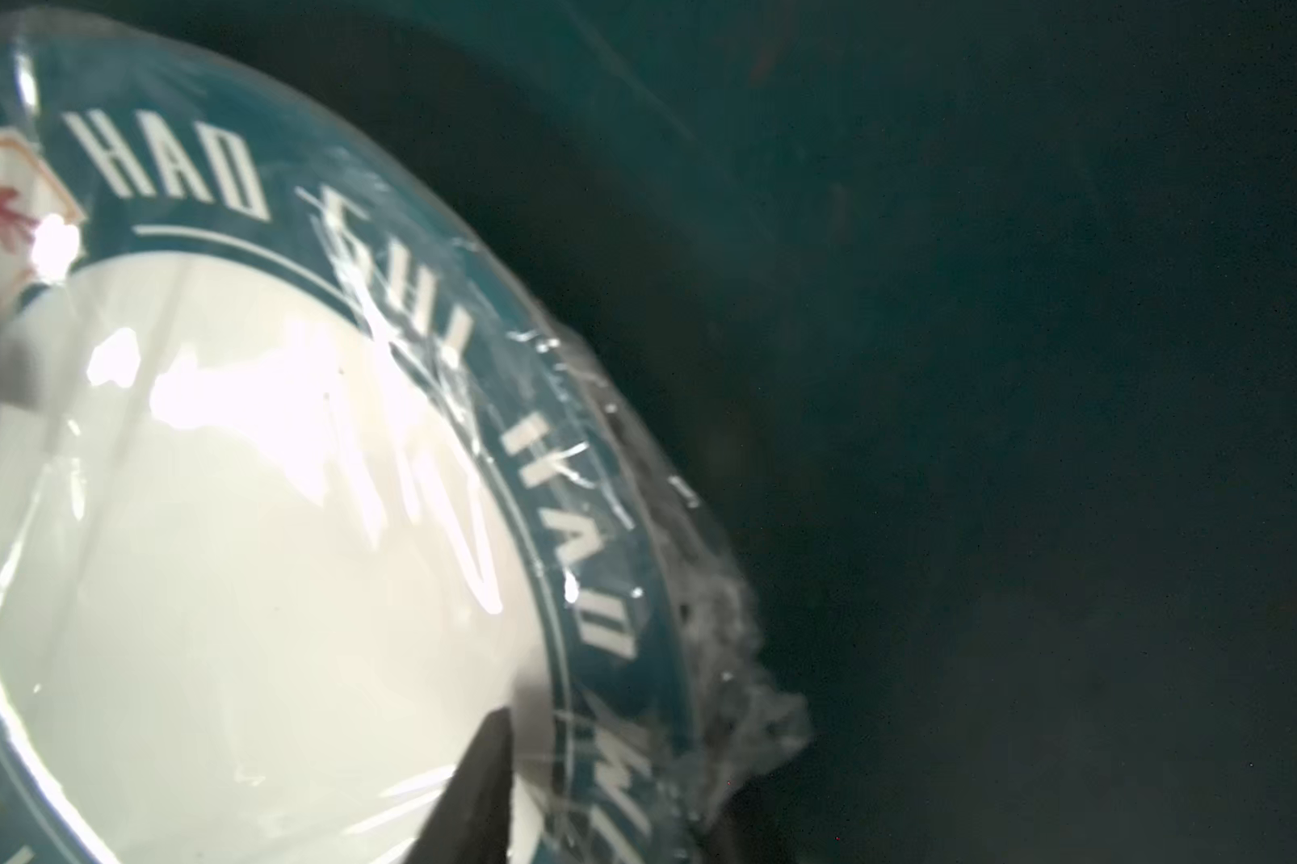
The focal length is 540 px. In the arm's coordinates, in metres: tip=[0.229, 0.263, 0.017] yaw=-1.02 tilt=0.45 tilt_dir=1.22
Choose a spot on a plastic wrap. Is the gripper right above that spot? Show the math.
Plastic wrap: pixel (318, 516)
Where the gripper would land: (597, 754)
Error right in the picture ≈ -0.048 m
Error up in the picture ≈ 0.038 m
Picture right, in the arm's axes = (cos(yaw), sin(yaw)) = (cos(-1.02), sin(-1.02)) = (0.523, -0.852)
Picture up, in the arm's axes = (-sin(yaw), cos(yaw)) = (0.852, 0.523)
Move = error right · picture right + error up · picture up = -0.048 · (0.523, -0.852) + 0.038 · (0.852, 0.523) = (0.007, 0.061) m
Goal = tip + move = (0.229, 0.263) + (0.007, 0.061) = (0.236, 0.324) m
Distance to move = √(0.007² + 0.061²) = 0.061 m
Lined up (within 0.02 m)? 0.061 ≥ 0.02, so no
